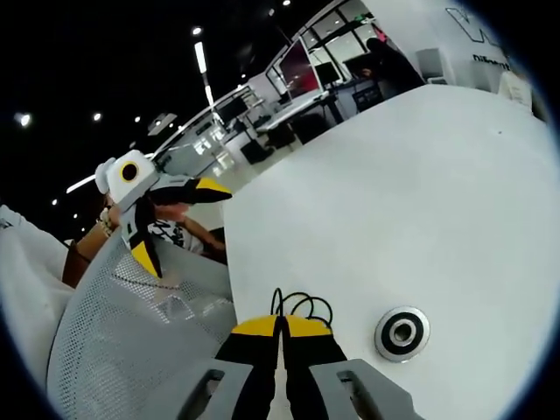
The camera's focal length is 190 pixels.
Estimate depth: the metal wheel at pixel 402,332. Answer in centimeters. Reply in plain English.

Roughly 9.0 centimetres.

the spot at pixel 321,152 vs the spot at pixel 264,137, which is further away
Reply in plain English.

The spot at pixel 264,137, I'd say.

Judge whether the spot at pixel 267,196 lies more than 50 centimetres away from the camera. (yes/no)

No.

Is the distance from the camera to the spot at pixel 276,95 smaller than the distance from the camera to the spot at pixel 311,84? (yes/no)

No.

how far is the spot at pixel 321,152 from the metal wheel at pixel 402,332 in real life
Answer in centimeters. Reply in plain English.

I get 41.4 centimetres.

How far is the spot at pixel 417,290 from me, looking through this camera? Answer in centimeters. Reply in plain English.

It's roughly 11.8 centimetres from the lens.

Work out how far the spot at pixel 258,202 is from the camera's viewpoint. Answer in centimeters. Reply in plain English.

39.4 centimetres.

What is the distance between the spot at pixel 417,290 and the spot at pixel 267,196, measured point to point? Answer in centimeters. Reply in plain English.

Just about 33.2 centimetres.

